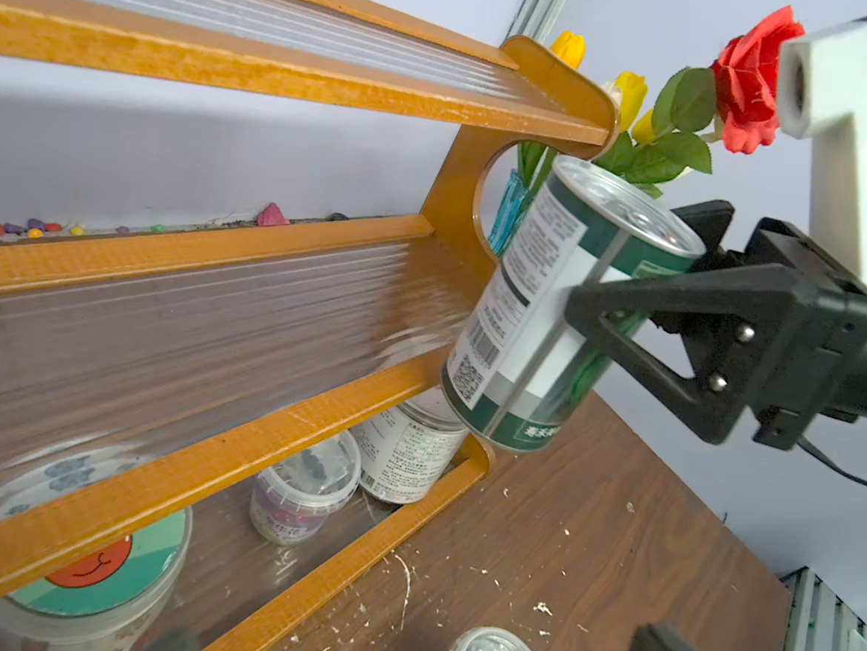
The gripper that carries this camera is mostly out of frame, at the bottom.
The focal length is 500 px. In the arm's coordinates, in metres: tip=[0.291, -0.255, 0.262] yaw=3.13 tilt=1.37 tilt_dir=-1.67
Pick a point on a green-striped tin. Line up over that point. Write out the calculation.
Green-striped tin: pixel (519, 370)
Going straight down, the gripper lands: below the image
Gap right in the image: about 0.070 m
Gap up in the image: about 0.143 m
Image right, in the arm's axes = (cos(yaw), sin(yaw)) = (cos(3.13), sin(3.13)) = (-1.000, 0.012)
Image up, in the arm's axes = (-sin(yaw), cos(yaw)) = (-0.012, -1.000)
Move = gap right * image right + gap up * image up = 0.070 * (-1.000, 0.012) + 0.143 * (-0.012, -1.000) = (-0.072, -0.142) m
New position = tip + move = (0.291, -0.255) + (-0.072, -0.142) = (0.219, -0.397) m
Length of the move = sqrt((-0.072)^2 + (-0.142)^2) = 0.159 m
Lined up already (within 0.02 m)? 0.159 >= 0.02, so no
